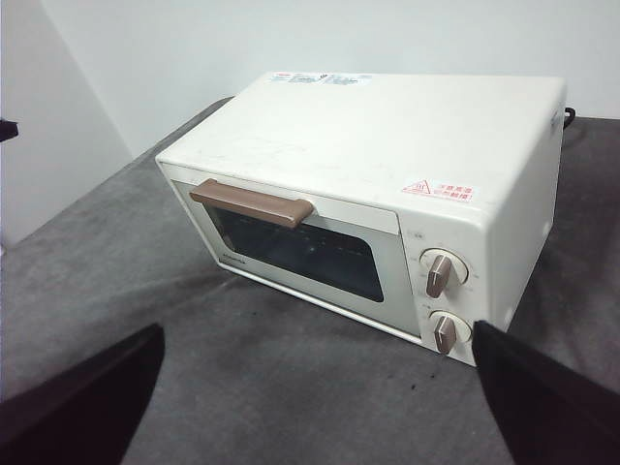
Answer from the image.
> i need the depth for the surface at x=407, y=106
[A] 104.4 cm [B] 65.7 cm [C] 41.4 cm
C
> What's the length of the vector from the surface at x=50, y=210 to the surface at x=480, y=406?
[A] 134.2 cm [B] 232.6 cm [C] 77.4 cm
A
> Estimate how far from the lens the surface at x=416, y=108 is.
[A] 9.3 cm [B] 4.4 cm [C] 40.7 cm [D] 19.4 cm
C
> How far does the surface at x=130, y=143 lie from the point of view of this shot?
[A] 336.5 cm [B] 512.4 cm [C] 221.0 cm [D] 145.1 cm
D
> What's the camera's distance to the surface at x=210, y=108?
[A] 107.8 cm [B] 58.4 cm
A
